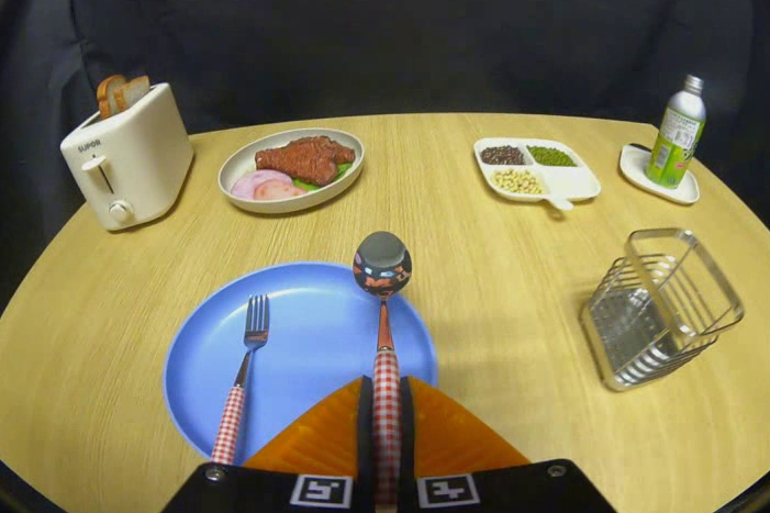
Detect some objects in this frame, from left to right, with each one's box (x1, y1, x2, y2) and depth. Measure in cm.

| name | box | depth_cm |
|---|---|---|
| white toaster | [60, 82, 194, 231] | 35.2 |
| blue plate | [164, 263, 437, 464] | 28.0 |
| fork with checkered handle | [211, 295, 270, 465] | 29.1 |
| white oval plate | [217, 129, 365, 214] | 49.2 |
| white divided dish | [475, 137, 601, 211] | 40.2 |
| white divided dish | [620, 144, 700, 205] | 45.8 |

